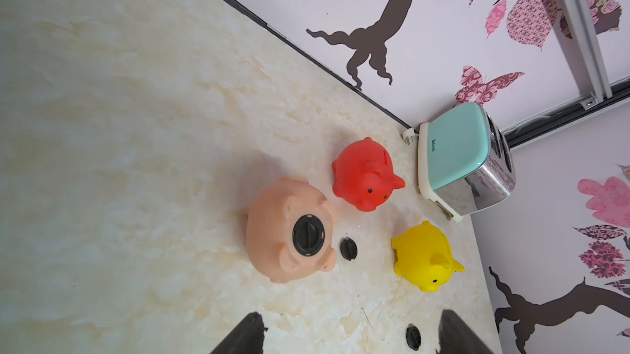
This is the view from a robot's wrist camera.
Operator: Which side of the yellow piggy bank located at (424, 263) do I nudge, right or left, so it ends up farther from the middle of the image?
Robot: left
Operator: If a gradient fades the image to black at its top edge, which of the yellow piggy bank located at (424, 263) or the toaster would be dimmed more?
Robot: the toaster
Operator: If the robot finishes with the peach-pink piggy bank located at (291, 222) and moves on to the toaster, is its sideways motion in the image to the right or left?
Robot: right
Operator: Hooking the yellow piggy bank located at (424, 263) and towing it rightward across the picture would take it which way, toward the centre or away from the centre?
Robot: away from the centre
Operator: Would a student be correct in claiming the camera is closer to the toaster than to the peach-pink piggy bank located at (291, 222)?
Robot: no
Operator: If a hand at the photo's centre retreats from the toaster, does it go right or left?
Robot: left
